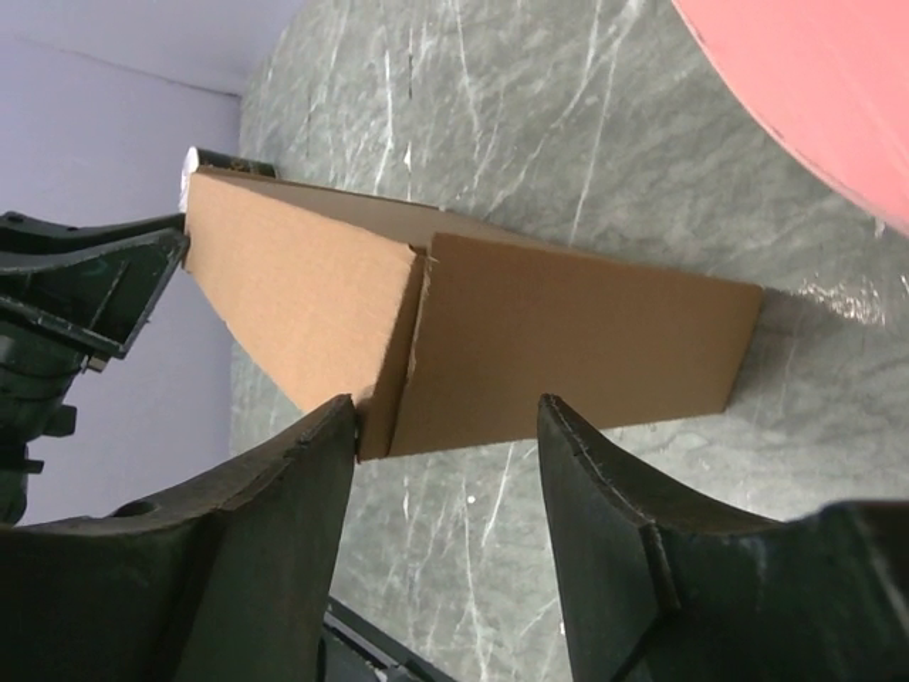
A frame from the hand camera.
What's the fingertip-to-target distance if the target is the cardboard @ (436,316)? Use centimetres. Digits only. 2.4
